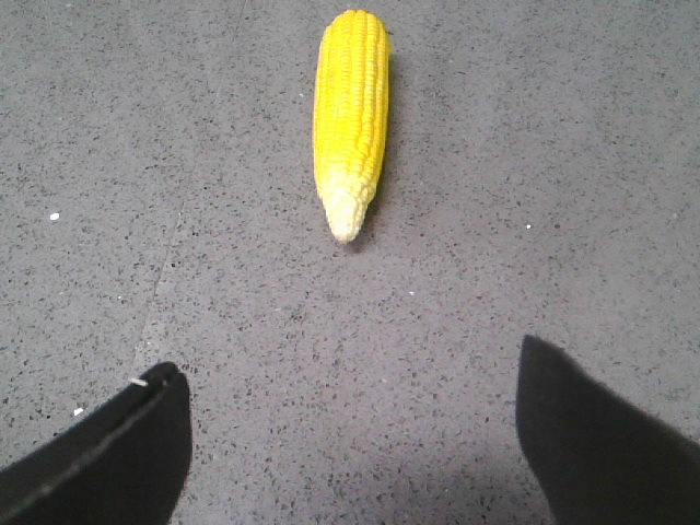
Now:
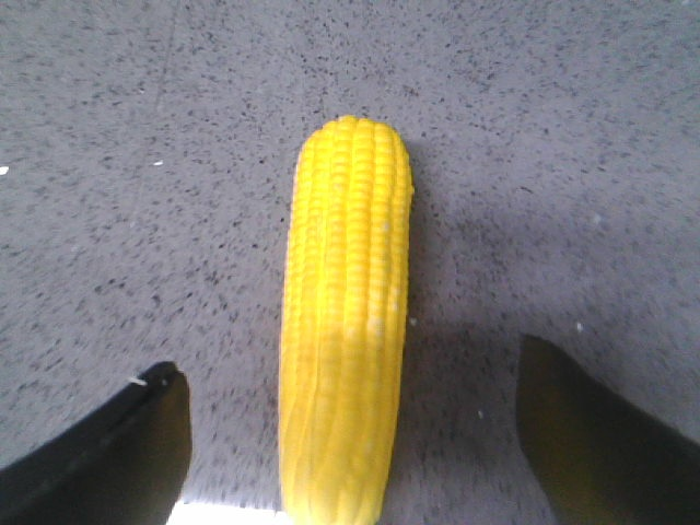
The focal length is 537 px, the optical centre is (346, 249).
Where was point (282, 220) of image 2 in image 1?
[311, 90]
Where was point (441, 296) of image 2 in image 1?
[411, 122]
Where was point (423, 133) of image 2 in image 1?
[397, 50]
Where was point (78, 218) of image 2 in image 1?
[184, 92]
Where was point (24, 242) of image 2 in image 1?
[150, 103]
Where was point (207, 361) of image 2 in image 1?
[264, 154]
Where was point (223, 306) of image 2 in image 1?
[274, 129]
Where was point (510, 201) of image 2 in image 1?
[452, 78]
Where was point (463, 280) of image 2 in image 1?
[424, 114]
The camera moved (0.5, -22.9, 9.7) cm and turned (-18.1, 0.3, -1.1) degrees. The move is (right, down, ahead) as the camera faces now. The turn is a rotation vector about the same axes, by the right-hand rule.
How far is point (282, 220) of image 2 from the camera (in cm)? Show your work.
Match in image 1: (311, 90)
Lens distortion: small
Without the rotation = (311, 90) rotated by (18.1, -0.3, 1.1) degrees = (308, -122)
Disparity in y = -122 − 220 = -342 px
Pixels from centre = -122 − 249 = -371 px
Depth = (focal length × move down − pixels from centre × move ahead) ÷ disparity = (537 × (-22.9) − (-371) × 9.7) ÷ (-342) = (-12297.3 − (-3598.7)) ÷ (-342) = -8698.6 ÷ (-342) = 25.4 cm
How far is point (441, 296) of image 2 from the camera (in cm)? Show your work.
Match in image 1: (411, 122)
Lens distortion: small
Without the rotation = (411, 122) rotated by (18.1, -0.3, 1.1) degrees = (422, -77)
Disparity in y = -77 − 296 = -373 px
Pixels from centre = -77 − 249 = -326 px
Depth = (focal length × move down − pixels from centre × move ahead) ÷ disparity = (537 × (-22.9) − (-326) × 9.7) ÷ (-373) = (-12297.3 − (-3162.2)) ÷ (-373) = -9135.1 ÷ (-373) = 24.5 cm
